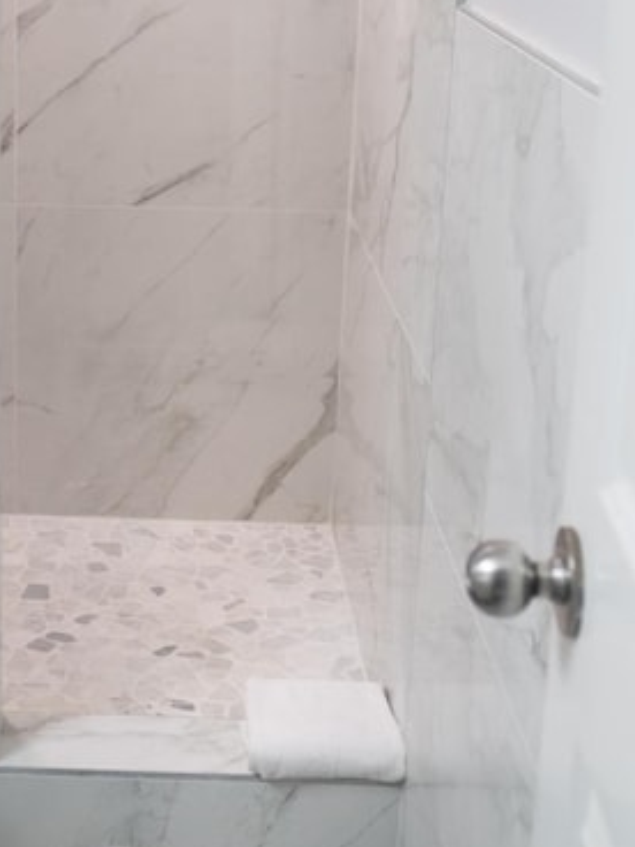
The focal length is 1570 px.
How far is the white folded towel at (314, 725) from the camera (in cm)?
215.0
